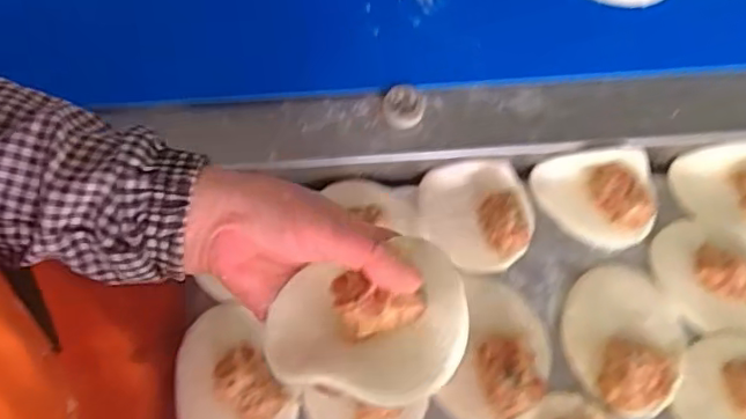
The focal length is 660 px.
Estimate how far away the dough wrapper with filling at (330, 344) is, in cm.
32.8
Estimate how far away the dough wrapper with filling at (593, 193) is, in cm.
49.5
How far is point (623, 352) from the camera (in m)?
0.434
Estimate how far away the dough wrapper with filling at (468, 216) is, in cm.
49.1
